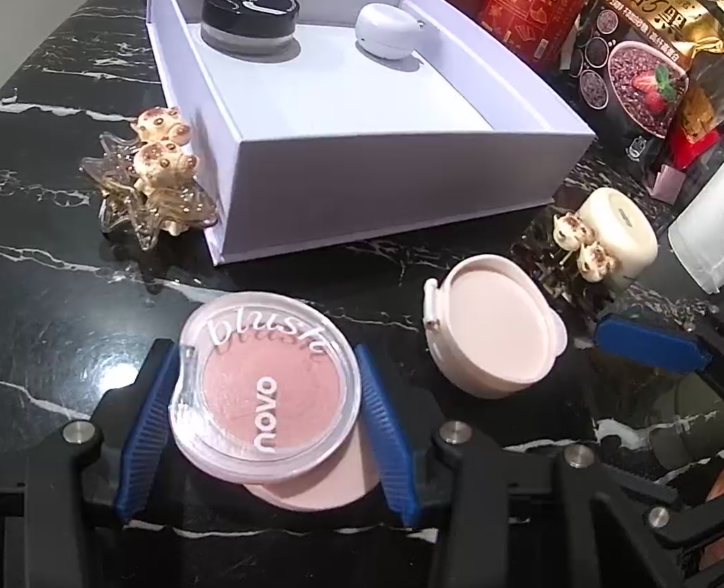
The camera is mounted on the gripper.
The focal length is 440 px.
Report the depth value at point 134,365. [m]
around 0.128 m

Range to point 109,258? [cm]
around 14.3 cm

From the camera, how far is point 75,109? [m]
around 0.175 m

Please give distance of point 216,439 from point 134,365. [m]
around 0.052 m

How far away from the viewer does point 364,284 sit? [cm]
around 17.9 cm

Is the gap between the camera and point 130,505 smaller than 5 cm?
no

